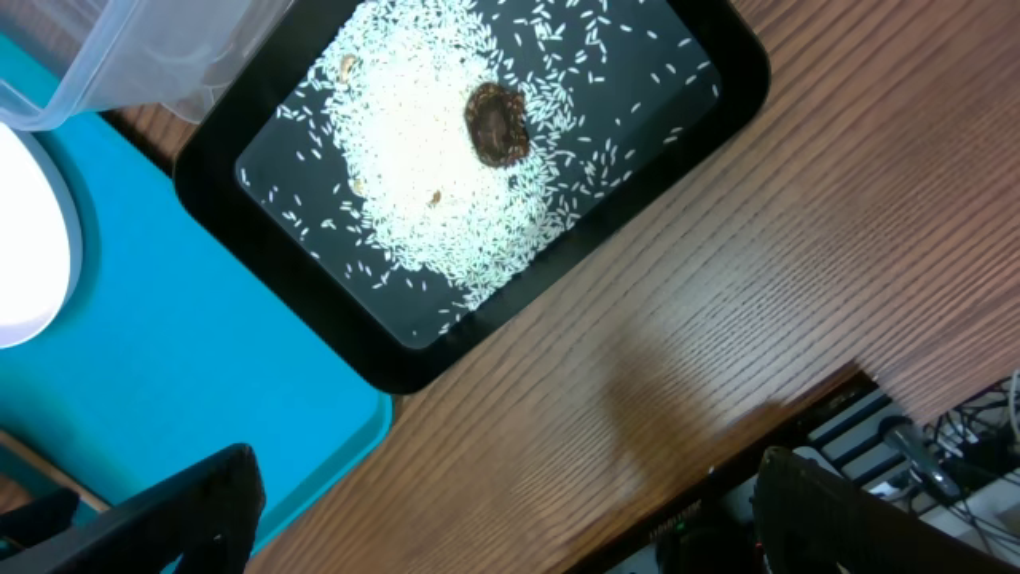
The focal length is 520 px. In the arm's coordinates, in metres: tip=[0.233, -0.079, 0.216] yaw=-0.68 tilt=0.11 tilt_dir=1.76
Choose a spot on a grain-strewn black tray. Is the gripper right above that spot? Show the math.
Grain-strewn black tray: pixel (380, 326)
Going straight down, the gripper lands at: (540, 211)
Gap right in the picture ≈ -0.104 m
Gap up in the picture ≈ -0.080 m
Picture right, in the arm's axes = (cos(yaw), sin(yaw)) = (cos(-0.68), sin(-0.68)) = (0.778, -0.629)
Picture up, in the arm's axes = (-sin(yaw), cos(yaw)) = (0.629, 0.778)
Move = gap right × picture right + gap up × picture up = -0.104 × (0.778, -0.629) + (-0.080) × (0.629, 0.778) = (-0.131, 0.003) m
Goal = tip + move = (0.233, -0.079) + (-0.131, 0.003) = (0.102, -0.076) m
Length of the move = √((-0.131)² + 0.003²) = 0.131 m
Lined up (within 0.02 m)? 0.131 ≥ 0.02, so no
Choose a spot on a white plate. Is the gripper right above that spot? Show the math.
White plate: pixel (40, 228)
Going straight down, the gripper lands at: (540, 211)
Gap right in the picture ≈ -0.327 m
Gap up in the picture ≈ -0.019 m
Picture right, in the arm's axes = (cos(yaw), sin(yaw)) = (cos(-0.68), sin(-0.68)) = (0.778, -0.629)
Picture up, in the arm's axes = (-sin(yaw), cos(yaw)) = (0.629, 0.778)
Move = gap right × picture right + gap up × picture up = -0.327 × (0.778, -0.629) + (-0.019) × (0.629, 0.778) = (-0.266, 0.191) m
Goal = tip + move = (0.233, -0.079) + (-0.266, 0.191) = (-0.033, 0.112) m
Length of the move = √((-0.266)² + 0.191²) = 0.327 m
Lined up (within 0.02 m)? 0.327 ≥ 0.02, so no
